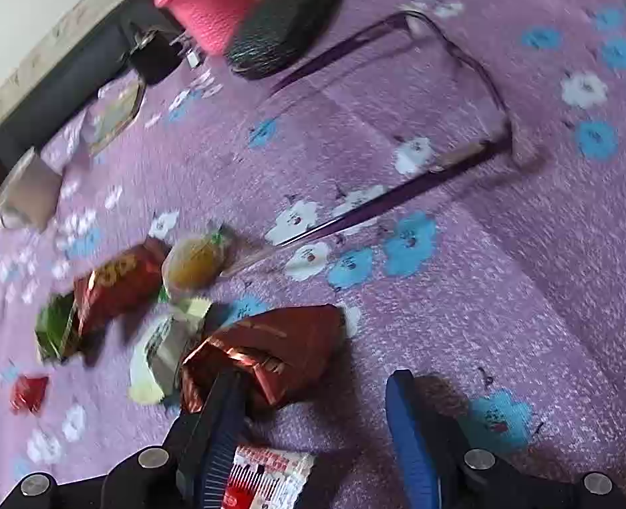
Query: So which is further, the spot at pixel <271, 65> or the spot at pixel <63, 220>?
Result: The spot at pixel <63, 220>.
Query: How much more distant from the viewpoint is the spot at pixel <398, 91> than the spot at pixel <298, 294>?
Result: 4.0 centimeters.
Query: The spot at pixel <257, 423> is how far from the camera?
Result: 14.7 centimeters.
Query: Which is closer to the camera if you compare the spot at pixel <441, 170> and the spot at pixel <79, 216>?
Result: The spot at pixel <441, 170>.
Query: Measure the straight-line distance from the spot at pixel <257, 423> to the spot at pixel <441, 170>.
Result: 12.3 centimeters.
